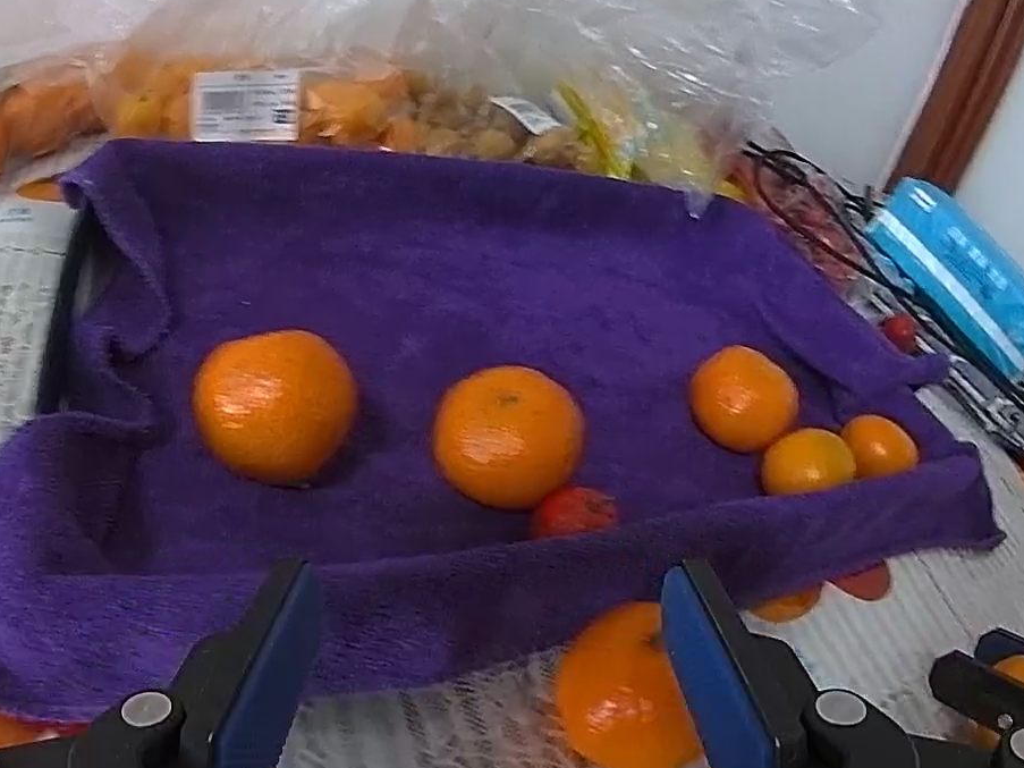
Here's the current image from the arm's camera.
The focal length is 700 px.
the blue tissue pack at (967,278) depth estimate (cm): 39.0
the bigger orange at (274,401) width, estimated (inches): 1.7
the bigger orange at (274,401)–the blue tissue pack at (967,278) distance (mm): 445
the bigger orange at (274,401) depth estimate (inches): 6.5
